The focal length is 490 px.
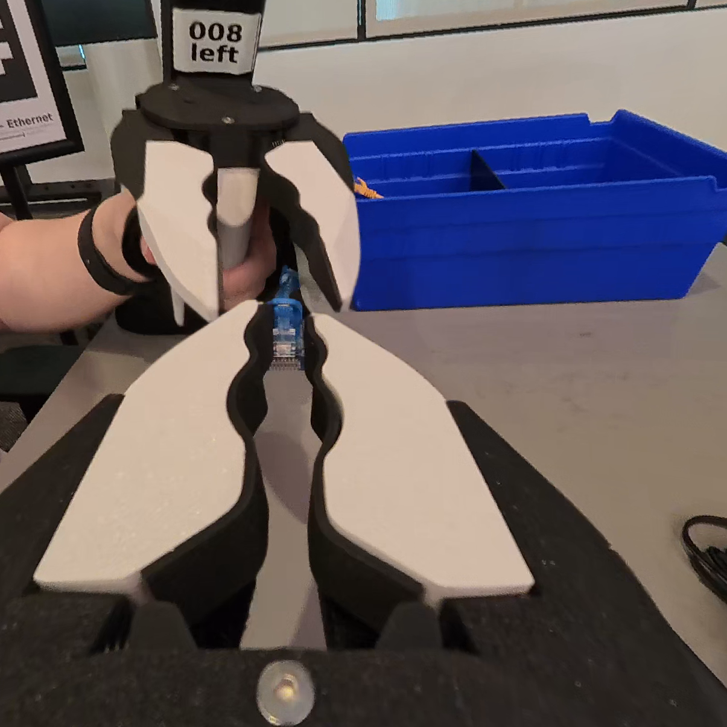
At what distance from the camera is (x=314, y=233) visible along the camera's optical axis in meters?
0.17

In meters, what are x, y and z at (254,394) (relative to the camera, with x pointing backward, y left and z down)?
(-0.099, 0.024, 0.007)

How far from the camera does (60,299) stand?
1.146 feet

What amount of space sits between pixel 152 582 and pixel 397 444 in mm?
44

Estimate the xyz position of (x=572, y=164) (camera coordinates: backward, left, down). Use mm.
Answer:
(-551, -212, -211)

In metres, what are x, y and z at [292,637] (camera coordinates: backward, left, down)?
(-0.213, 0.033, 0.120)

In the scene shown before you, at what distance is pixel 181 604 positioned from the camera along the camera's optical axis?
0.06 meters

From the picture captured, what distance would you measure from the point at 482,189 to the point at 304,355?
0.44m

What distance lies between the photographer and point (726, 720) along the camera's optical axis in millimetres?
172

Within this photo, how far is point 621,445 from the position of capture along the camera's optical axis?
0.31 meters

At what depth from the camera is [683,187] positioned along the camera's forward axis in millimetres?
366

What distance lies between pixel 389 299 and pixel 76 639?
1.253 feet

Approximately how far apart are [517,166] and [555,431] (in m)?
0.34

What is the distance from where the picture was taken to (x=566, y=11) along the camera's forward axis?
2529 mm

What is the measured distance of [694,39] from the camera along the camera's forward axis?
8.510ft

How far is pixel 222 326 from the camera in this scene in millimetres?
111
